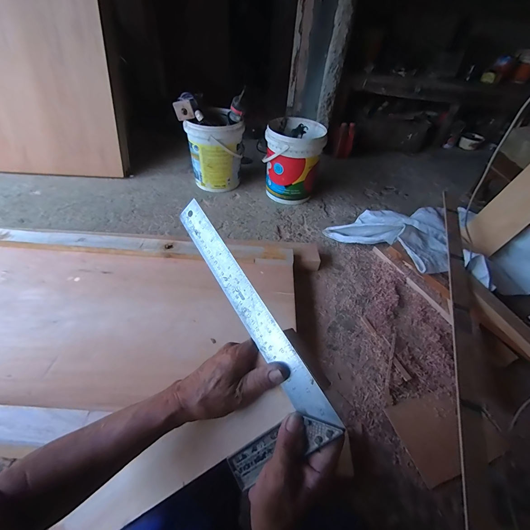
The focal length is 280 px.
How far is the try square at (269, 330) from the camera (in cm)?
37.2
